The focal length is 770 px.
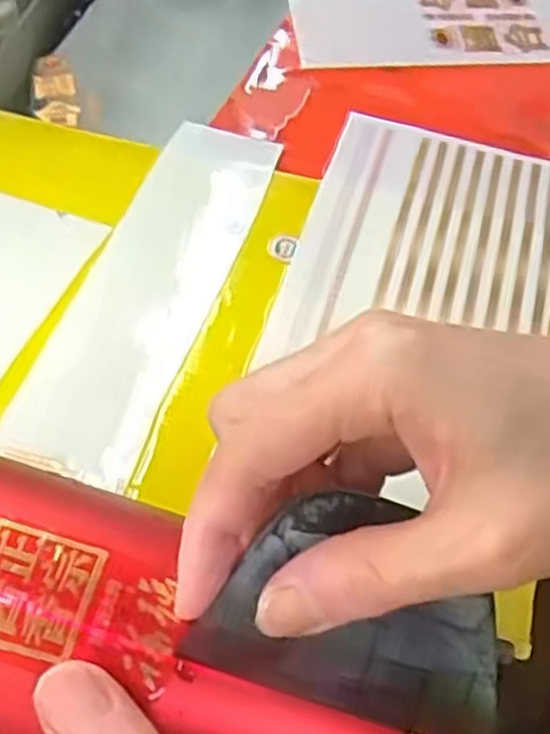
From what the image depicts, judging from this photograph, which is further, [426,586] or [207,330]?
[207,330]

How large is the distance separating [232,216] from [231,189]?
0.02 meters

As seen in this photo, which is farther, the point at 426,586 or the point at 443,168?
the point at 443,168

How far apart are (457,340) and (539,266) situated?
272mm

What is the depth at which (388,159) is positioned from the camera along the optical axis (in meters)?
0.48

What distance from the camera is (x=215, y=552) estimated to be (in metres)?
0.20

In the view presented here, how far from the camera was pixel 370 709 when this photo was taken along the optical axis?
217 mm

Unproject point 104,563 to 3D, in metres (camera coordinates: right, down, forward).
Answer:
(-0.047, 0.054, 0.216)

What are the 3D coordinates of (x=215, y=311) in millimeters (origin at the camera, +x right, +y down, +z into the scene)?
(-33, -30, 419)

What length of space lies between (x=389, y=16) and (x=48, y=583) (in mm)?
510

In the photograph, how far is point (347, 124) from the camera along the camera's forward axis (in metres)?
0.50

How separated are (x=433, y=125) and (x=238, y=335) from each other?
0.732ft

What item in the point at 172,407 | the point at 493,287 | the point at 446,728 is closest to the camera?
the point at 446,728

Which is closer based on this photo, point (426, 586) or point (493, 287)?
point (426, 586)

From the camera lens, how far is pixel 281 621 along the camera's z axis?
203 millimetres

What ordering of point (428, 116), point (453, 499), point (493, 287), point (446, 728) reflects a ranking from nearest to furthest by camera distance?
point (453, 499)
point (446, 728)
point (493, 287)
point (428, 116)

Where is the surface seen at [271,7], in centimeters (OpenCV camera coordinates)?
(-0.4, -36.3, 75.5)

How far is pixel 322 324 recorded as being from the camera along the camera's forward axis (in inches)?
16.57

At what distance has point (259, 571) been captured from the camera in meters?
0.21

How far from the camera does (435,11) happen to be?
22.88 inches

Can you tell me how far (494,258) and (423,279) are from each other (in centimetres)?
4.5

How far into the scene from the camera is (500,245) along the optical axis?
1.468 feet
